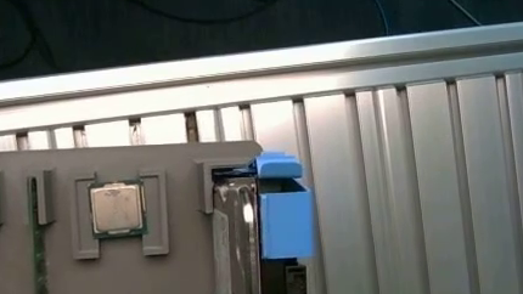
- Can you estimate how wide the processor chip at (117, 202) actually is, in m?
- Somewhere near 0.03 m.
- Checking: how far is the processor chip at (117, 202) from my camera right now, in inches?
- Maybe 13 in.
